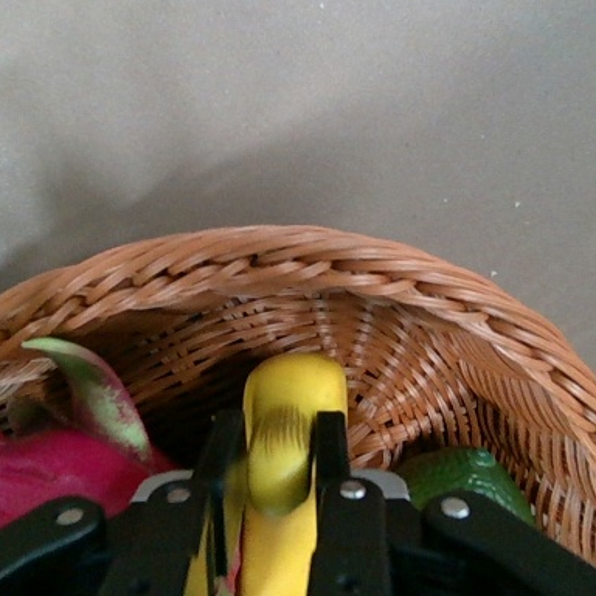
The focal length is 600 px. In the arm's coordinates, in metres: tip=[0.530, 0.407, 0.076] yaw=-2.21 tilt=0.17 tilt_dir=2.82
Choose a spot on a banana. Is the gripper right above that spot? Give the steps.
Banana: at (281, 460)
Spot straight below the gripper: (280, 444)
Gap right in the picture ≈ 0.001 m
Gap up in the picture ≈ 0.006 m (as if seen from straight overhead; perspective puts the point's pixel below the landing spot)
Picture right, in the arm's axes = (cos(yaw), sin(yaw)) = (cos(-2.21), sin(-2.21)) = (-0.597, -0.803)
Picture up, in the arm's axes = (-sin(yaw), cos(yaw)) = (0.803, -0.597)
Move = gap right * picture right + gap up * picture up = 0.001 * (-0.597, -0.803) + 0.006 * (0.803, -0.597) = (0.004, -0.004) m
Target = tip + move = (0.530, 0.407) + (0.004, -0.004) = (0.534, 0.403) m
Length of the move = sqrt(0.004^2 + (-0.004)^2) = 0.006 m
Lined up (within 0.02 m)? 0.006 < 0.02, so yes
